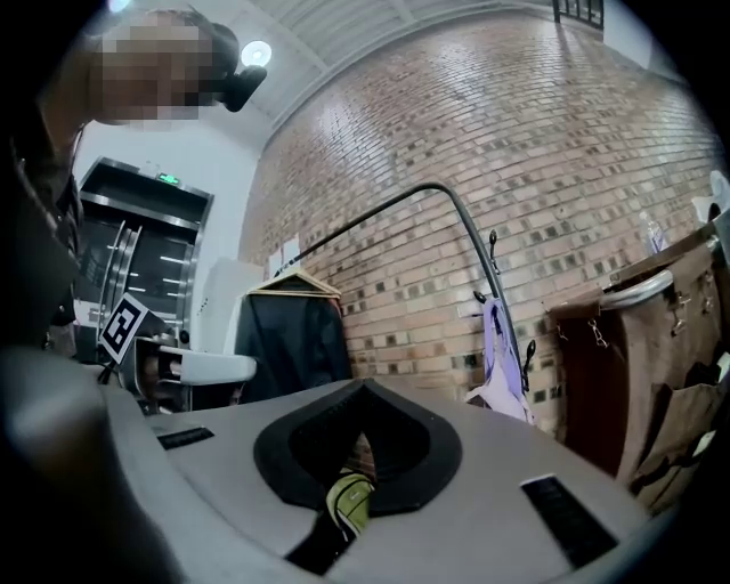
**Question:** Find a black rail and give the pixel.
**Answer:** (389, 203)

**Question:** Work out how far pixel (234, 281) is from the camera's viewpoint. I need it in centimetres. Answer in a sentence.
**Answer:** I'd estimate 125.0 centimeters.

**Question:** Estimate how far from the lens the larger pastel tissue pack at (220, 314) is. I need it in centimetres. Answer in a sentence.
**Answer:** This image doesn't seem to have a larger pastel tissue pack in it.

